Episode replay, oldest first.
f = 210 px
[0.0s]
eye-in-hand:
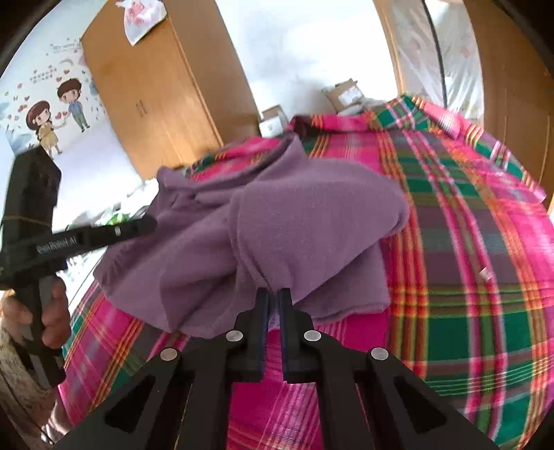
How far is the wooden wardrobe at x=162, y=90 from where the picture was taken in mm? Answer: It's 785 millimeters away.
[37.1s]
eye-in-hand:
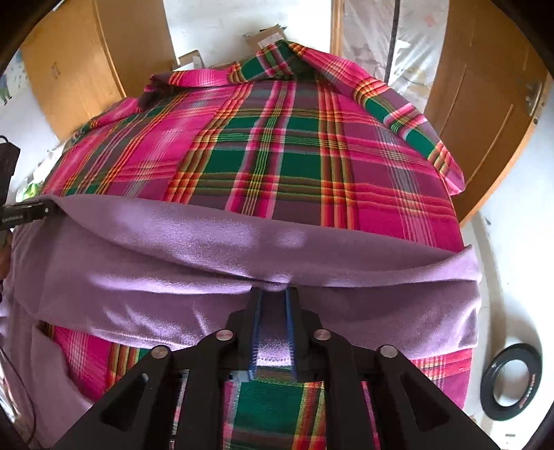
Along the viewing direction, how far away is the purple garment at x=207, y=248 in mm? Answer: Somewhere near 139 millimeters.
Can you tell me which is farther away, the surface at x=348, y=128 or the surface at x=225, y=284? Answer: The surface at x=348, y=128.
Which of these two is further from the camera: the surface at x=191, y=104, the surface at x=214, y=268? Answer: the surface at x=191, y=104
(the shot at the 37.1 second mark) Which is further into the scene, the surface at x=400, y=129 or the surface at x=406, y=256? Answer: The surface at x=400, y=129 is the farther one.
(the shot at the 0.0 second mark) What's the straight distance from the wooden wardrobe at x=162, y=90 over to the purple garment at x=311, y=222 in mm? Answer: About 1157 millimeters, straight-line.
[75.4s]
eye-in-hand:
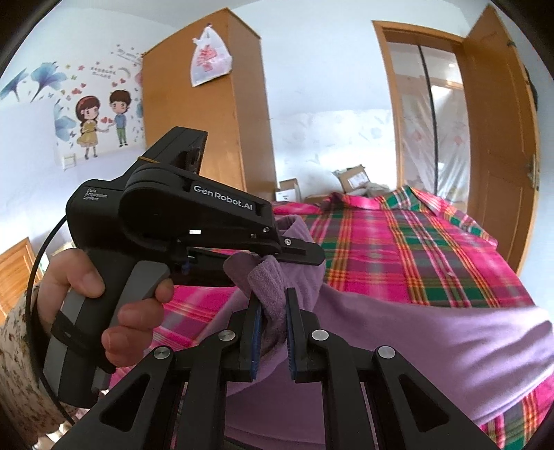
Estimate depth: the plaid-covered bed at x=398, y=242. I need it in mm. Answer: That's 413 millimeters.
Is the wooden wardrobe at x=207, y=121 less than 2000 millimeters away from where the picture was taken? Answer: Yes
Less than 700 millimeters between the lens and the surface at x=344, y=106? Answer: No
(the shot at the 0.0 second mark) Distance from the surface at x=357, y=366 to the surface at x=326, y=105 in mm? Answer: 1448 millimeters
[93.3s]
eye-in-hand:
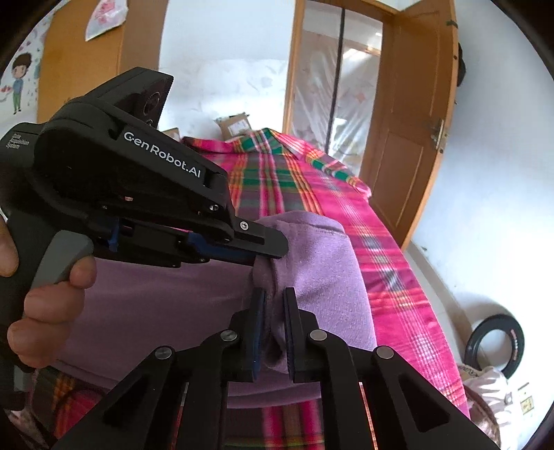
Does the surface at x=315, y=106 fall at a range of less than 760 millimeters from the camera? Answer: No
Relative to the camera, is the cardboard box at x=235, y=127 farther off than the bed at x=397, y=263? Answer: Yes
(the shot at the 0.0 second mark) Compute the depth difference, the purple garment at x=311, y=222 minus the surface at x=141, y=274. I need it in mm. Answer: Around -108 millimeters, I think.
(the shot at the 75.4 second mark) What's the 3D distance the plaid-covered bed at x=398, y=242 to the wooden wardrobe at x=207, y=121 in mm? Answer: My estimate is 1179 millimeters.
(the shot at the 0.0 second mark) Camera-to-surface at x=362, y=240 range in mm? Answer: 138 millimeters, roughly.
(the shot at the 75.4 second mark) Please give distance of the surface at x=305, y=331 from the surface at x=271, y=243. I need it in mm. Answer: That's roughly 66 millimeters.
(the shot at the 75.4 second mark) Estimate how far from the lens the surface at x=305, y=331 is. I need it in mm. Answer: It's 81 millimeters away.
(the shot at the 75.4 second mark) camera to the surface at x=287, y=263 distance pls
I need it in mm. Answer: 152 millimeters, roughly.
